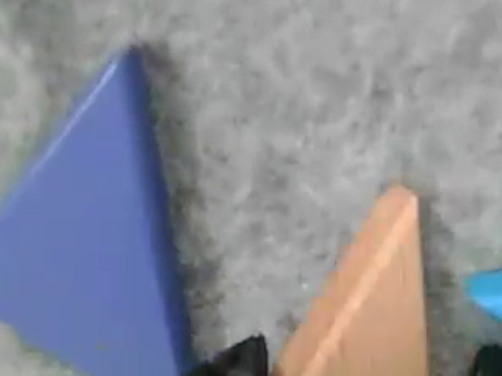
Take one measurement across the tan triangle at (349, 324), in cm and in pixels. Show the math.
True span ≈ 2.0 cm
Opposite edges: (298, 328), (427, 319)
Span in the image = √((427 − 298)² + (328 − 319)²) = 129 px
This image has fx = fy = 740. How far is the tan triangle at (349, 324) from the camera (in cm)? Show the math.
Distance = focal length × true span / span in the image = 740 × 2.0 / 129 = 11.5 cm
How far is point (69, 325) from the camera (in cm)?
11.5
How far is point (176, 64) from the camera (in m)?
0.101
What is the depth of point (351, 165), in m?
0.104
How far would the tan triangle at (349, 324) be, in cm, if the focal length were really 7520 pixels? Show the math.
Distance = focal length × true span / span in the image = 7520 × 2.0 / 129 = 116.6 cm
